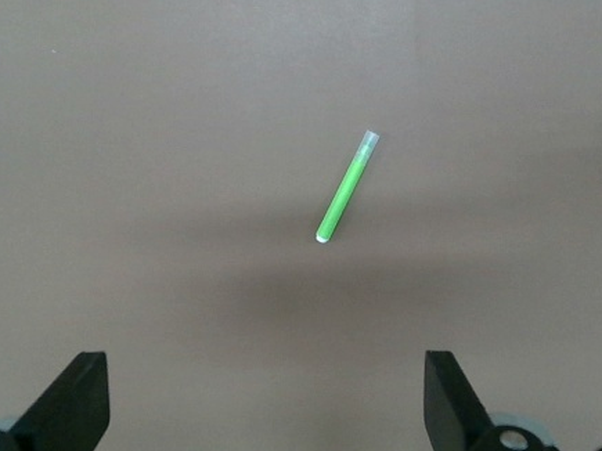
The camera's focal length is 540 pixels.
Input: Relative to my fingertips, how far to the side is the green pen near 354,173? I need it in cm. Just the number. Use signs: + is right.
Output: +7
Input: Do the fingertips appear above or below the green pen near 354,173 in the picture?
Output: below
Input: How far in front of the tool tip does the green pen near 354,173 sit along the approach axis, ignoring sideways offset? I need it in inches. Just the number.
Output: 16
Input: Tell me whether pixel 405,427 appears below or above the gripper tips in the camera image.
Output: below
